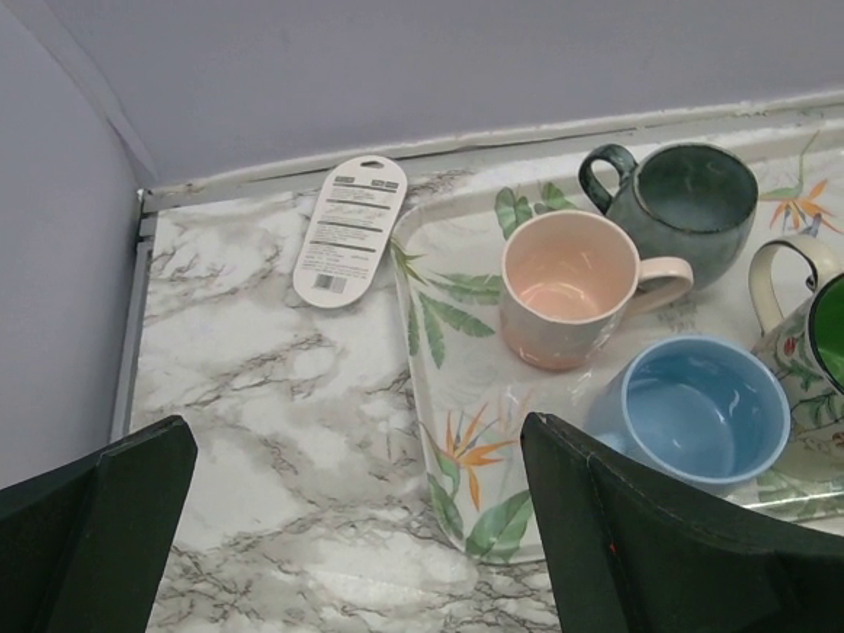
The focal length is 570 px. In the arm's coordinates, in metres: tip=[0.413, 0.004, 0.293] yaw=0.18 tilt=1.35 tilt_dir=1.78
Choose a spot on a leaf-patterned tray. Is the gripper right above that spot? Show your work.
Leaf-patterned tray: at (461, 437)
Spot straight below the gripper: (421, 563)
Gap right in the image: about 0.034 m
Gap up in the image: about 0.087 m
Image right, in the arm's axes = (cos(yaw), sin(yaw)) = (cos(0.18), sin(0.18)) = (0.984, 0.179)
Image up, in the arm's axes = (-sin(yaw), cos(yaw)) = (-0.179, 0.984)
Move = gap right * image right + gap up * image up = 0.034 * (0.984, 0.179) + 0.087 * (-0.179, 0.984) = (0.018, 0.092) m
Goal = tip + move = (0.413, 0.004) + (0.018, 0.092) = (0.431, 0.096) m
Distance to move = sqrt(0.018^2 + 0.092^2) = 0.094 m
Lined up (within 0.02 m)? 0.094 >= 0.02, so no
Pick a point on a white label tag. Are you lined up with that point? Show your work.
White label tag: at (346, 234)
Spot straight below the gripper: (421, 563)
Gap right in the image: about -0.052 m
Gap up in the image: about 0.271 m
Image right, in the arm's axes = (cos(yaw), sin(yaw)) = (cos(0.18), sin(0.18)) = (0.984, 0.179)
Image up, in the arm's axes = (-sin(yaw), cos(yaw)) = (-0.179, 0.984)
Move = gap right * image right + gap up * image up = -0.052 * (0.984, 0.179) + 0.271 * (-0.179, 0.984) = (-0.100, 0.257) m
Goal = tip + move = (0.413, 0.004) + (-0.100, 0.257) = (0.313, 0.261) m
Distance to move = sqrt((-0.100)^2 + 0.257^2) = 0.276 m
Lined up (within 0.02 m)? 0.276 >= 0.02, so no
